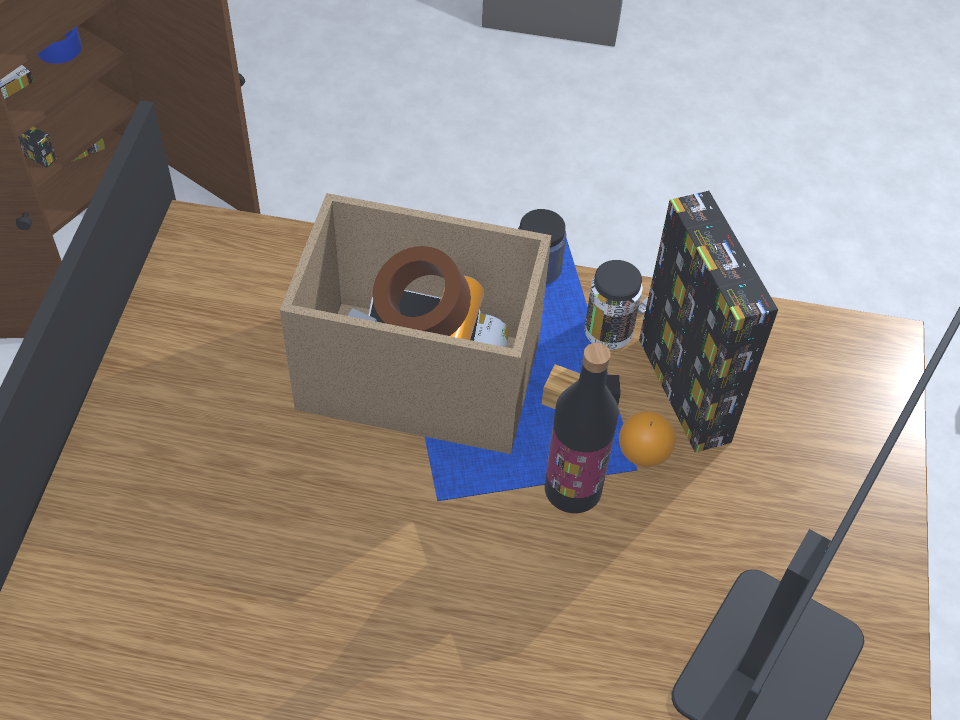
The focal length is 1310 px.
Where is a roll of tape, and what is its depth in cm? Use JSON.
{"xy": [412, 269], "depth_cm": 167.4}
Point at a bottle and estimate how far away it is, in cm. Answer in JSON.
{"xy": [582, 436], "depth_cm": 154.6}
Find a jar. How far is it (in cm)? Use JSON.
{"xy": [613, 304], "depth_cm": 176.4}
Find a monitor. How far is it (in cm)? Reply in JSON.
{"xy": [813, 641], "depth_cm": 159.4}
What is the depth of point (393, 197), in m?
2.921
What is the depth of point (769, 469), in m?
1.746
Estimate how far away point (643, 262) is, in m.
2.833
